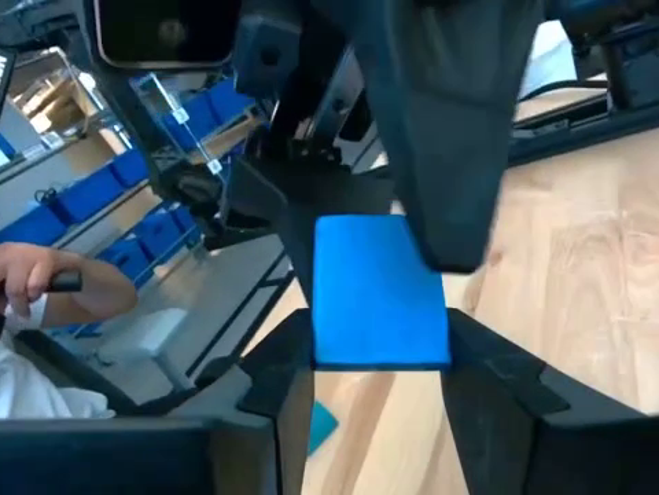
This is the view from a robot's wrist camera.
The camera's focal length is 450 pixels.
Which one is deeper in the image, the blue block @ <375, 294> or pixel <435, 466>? pixel <435, 466>
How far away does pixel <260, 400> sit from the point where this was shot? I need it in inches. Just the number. 2.5
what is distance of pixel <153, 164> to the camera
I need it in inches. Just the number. 27.7
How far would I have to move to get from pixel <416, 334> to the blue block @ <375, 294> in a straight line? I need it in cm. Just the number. 1.2
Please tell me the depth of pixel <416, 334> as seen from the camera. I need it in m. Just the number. 0.091
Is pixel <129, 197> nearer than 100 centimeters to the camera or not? No
